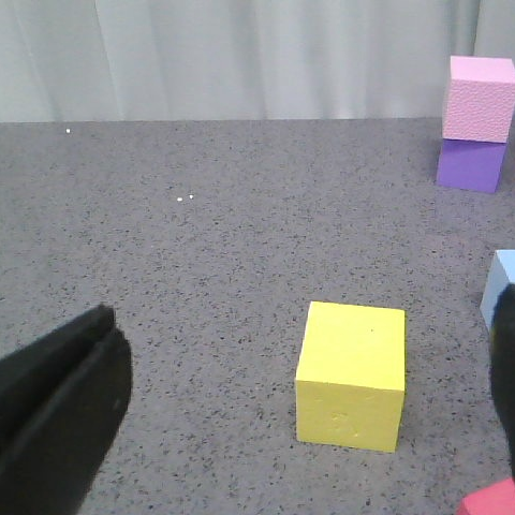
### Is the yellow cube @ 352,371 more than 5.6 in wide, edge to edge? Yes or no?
No.

